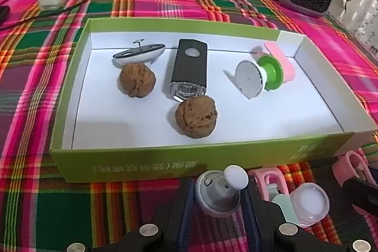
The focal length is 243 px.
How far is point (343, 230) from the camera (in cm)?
14.8
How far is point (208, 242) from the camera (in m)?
0.127
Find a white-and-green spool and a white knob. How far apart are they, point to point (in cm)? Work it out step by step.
White-and-green spool: pixel (258, 76), depth ≈ 19.4 cm
White knob: pixel (219, 194), depth ≈ 11.1 cm
Difference in the image plane ≈ 7.9 cm
Depth difference = 19.4 − 11.1 = 8.3 cm
Distance = √(difference in the image plane² + depth difference²) = √(7.9² + 8.3²) = 11.5 cm
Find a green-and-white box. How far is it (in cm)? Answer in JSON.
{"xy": [177, 164], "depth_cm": 13.4}
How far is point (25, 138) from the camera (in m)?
0.134
